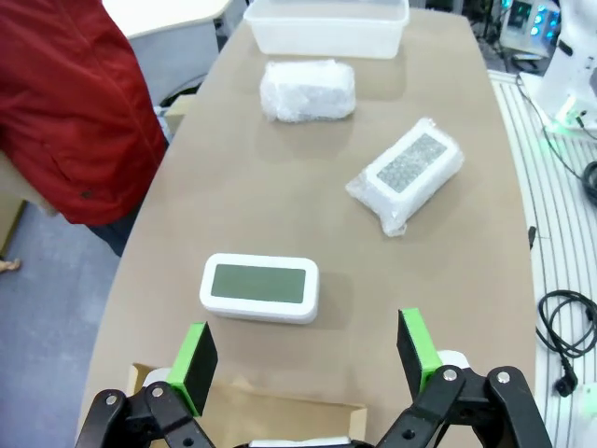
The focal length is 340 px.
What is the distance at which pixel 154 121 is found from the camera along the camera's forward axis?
2.353 feet

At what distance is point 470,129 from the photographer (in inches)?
20.36

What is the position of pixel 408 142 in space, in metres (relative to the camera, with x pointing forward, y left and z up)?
(0.445, -0.147, 0.122)

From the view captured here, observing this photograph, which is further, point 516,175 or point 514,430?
point 516,175

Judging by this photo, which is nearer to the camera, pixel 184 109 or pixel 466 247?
pixel 466 247

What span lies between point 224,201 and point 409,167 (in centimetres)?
26.9

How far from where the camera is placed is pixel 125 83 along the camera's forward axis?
1.913ft

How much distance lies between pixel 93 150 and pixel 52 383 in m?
1.445

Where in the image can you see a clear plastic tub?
[326,24]

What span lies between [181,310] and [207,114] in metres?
0.366

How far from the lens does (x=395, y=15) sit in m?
0.654

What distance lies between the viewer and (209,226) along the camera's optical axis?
47.8cm

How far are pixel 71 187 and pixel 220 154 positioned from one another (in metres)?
0.340

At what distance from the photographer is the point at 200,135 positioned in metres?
0.569

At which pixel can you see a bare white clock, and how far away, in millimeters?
(259, 287), 380 millimeters

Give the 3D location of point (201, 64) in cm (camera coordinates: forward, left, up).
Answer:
(221.1, 73.4, 121.2)

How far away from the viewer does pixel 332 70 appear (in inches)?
19.36

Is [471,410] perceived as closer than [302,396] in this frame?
Yes

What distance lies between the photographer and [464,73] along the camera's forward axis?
59.0cm
